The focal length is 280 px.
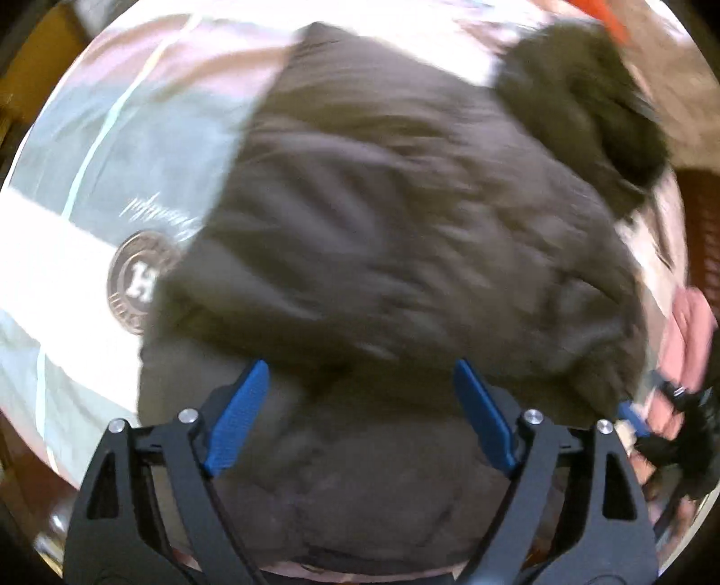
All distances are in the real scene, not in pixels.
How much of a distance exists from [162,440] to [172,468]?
1.3cm

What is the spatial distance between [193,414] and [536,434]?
0.107 metres

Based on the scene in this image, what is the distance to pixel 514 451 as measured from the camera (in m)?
0.064

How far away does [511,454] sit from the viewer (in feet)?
0.206

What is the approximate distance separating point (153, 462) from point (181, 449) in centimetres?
1.9

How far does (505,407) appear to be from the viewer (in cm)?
8.1

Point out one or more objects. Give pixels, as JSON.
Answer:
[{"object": "pink garment", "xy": [690, 328]}, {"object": "round logo", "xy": [137, 279]}, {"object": "pale bedsheet", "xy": [112, 148]}, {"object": "dark brown puffer jacket", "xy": [405, 252]}]

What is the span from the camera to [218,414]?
7.4 centimetres

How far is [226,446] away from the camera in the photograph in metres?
0.070

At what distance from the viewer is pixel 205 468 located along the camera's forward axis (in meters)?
0.056

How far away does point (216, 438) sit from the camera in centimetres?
6.6

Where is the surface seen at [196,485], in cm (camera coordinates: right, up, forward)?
(-4.0, -4.8, 4.6)

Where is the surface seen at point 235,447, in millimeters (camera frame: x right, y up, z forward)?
(-42, -53, 75)

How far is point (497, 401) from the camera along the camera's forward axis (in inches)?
3.31
